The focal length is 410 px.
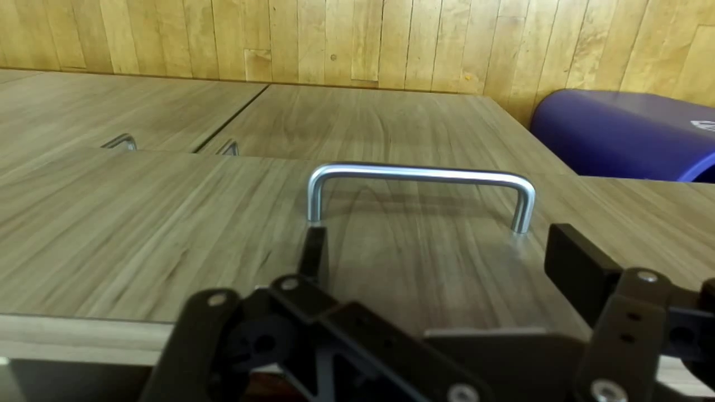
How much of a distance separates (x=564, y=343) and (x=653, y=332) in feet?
0.06

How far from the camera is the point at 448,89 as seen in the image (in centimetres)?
88.6

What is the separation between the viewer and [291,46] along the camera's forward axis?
0.86m

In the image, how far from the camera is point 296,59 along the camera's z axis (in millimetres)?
869

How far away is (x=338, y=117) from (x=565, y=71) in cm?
54.3

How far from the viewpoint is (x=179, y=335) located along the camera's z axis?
9.2cm

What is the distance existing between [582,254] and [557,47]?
2.766 feet

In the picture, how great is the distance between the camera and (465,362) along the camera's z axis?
0.09 metres

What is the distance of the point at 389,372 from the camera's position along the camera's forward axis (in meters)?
0.07

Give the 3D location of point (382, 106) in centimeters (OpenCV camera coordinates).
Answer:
(3.6, -15.2, 69.2)

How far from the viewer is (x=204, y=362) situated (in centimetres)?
8.4

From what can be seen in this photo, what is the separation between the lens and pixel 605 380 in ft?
0.23

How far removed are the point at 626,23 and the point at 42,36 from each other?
1.21m

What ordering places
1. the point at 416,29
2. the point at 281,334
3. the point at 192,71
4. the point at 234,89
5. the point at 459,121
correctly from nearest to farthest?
the point at 281,334
the point at 459,121
the point at 234,89
the point at 416,29
the point at 192,71

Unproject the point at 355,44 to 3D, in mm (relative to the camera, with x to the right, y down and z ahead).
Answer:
(-12, -316, 851)

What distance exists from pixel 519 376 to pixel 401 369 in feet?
0.08

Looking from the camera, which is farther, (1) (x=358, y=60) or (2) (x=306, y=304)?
(1) (x=358, y=60)

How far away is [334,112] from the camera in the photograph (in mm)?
646

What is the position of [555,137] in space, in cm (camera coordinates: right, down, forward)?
(34.8, -10.5, 73.2)

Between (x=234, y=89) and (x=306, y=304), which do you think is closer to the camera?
(x=306, y=304)

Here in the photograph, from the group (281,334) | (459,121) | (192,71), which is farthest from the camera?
(192,71)

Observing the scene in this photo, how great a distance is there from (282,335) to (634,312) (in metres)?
0.08

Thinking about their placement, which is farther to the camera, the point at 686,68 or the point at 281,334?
the point at 686,68
